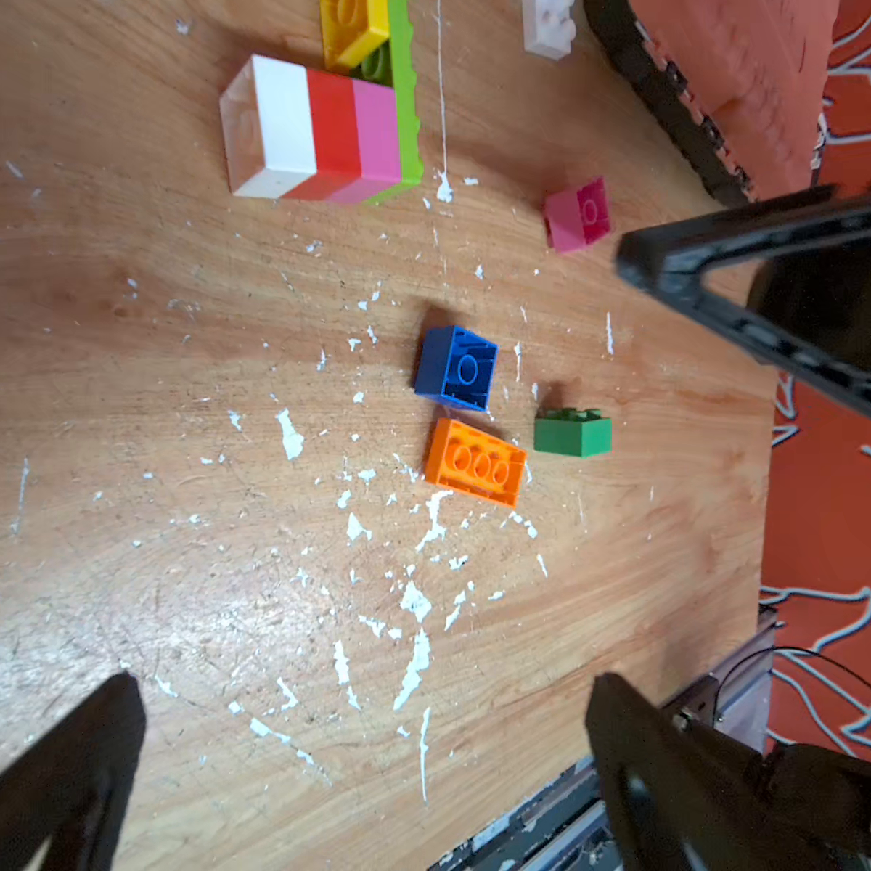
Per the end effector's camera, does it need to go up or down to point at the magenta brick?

Up

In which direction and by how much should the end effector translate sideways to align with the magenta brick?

4.7in right

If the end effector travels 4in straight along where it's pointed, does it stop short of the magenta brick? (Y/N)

Y

